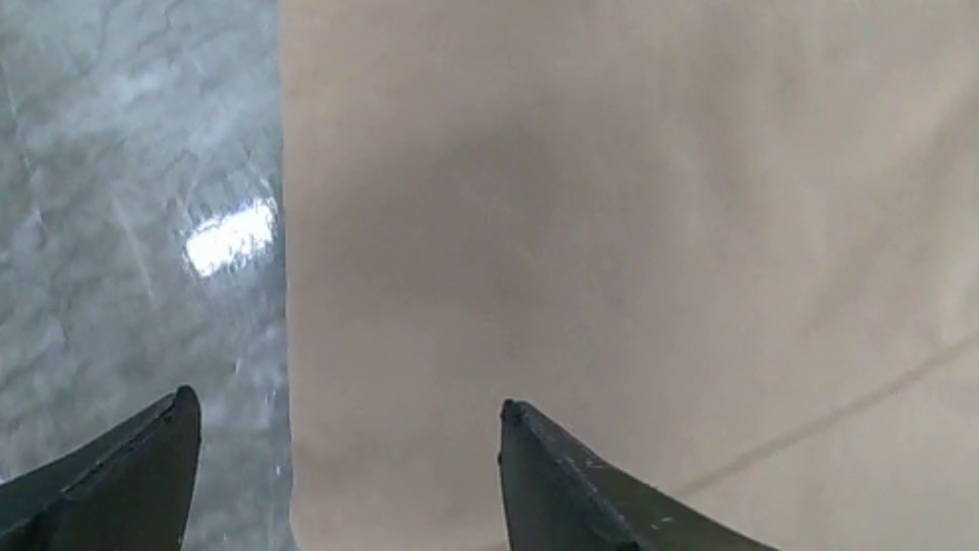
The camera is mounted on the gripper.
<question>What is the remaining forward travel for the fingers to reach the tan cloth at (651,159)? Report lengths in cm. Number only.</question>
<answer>7.0</answer>
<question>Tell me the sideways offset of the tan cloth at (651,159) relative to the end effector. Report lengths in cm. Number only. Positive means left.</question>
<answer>-7.1</answer>
